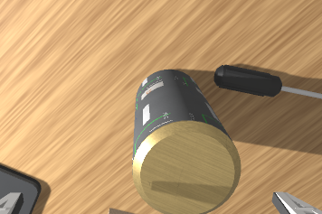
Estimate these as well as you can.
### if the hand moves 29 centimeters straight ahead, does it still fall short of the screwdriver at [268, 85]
Nope

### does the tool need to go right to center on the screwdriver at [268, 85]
Yep

